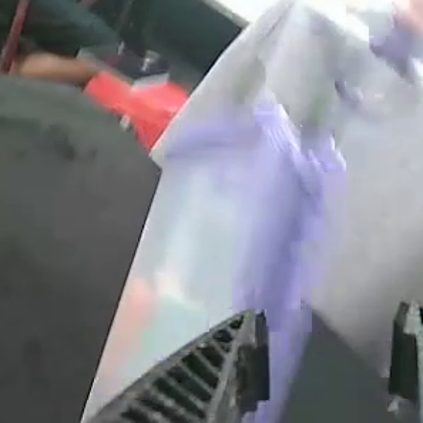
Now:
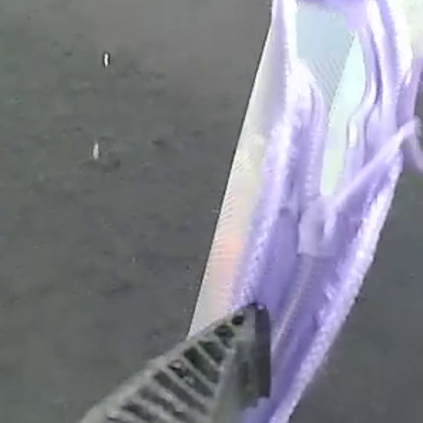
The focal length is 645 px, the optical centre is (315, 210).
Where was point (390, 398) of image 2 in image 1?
out of view
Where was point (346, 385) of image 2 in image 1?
out of view
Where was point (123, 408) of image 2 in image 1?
on the gripper
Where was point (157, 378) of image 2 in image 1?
on the gripper
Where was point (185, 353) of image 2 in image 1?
on the gripper
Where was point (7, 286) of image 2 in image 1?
out of view
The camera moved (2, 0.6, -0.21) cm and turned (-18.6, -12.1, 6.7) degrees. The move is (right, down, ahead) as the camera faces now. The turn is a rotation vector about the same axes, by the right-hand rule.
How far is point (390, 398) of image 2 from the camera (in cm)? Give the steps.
In image 1: out of view, so can't triangulate
Depth: about 32.8 cm
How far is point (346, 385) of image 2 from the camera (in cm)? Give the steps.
In image 1: out of view, so can't triangulate
Depth: about 32.7 cm
